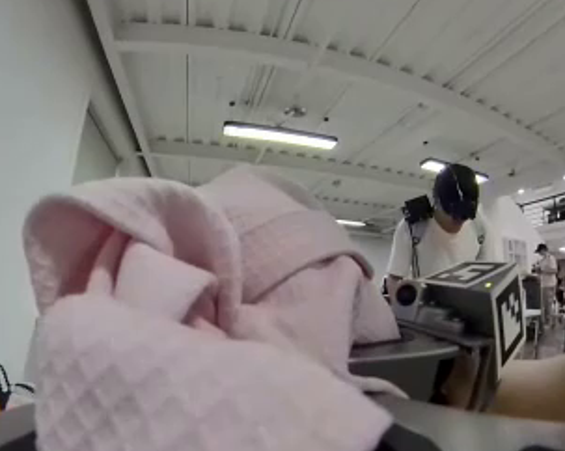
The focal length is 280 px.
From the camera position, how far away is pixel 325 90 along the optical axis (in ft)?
10.86

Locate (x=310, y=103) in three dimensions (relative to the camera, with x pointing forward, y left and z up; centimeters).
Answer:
(356.9, -39.7, 154.4)

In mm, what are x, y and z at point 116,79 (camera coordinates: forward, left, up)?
(2425, 1617, 1591)

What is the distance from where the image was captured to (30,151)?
1.25 metres

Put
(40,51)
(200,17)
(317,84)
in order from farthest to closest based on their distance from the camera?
(317,84) > (200,17) > (40,51)

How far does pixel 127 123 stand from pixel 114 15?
5.809 ft

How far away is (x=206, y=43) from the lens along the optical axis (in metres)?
2.25

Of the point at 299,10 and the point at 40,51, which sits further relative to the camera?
the point at 299,10

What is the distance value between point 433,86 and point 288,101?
169.6 centimetres

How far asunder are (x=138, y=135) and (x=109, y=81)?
121.4cm

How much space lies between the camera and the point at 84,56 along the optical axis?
1.86 meters

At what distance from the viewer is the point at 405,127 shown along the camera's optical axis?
13.125ft

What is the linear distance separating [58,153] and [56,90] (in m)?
0.47

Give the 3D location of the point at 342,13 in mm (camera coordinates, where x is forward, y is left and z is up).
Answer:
(2224, -603, 1805)

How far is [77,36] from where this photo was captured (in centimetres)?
165.5

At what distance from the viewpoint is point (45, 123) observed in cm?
139.0

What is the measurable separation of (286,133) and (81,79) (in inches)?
94.28

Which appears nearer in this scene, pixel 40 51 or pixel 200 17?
pixel 40 51

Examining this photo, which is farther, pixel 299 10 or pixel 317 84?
pixel 317 84

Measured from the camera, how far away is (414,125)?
3.93 meters

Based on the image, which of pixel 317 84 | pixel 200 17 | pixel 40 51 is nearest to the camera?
pixel 40 51

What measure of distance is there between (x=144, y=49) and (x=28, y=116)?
1390 millimetres

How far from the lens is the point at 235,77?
3053 millimetres
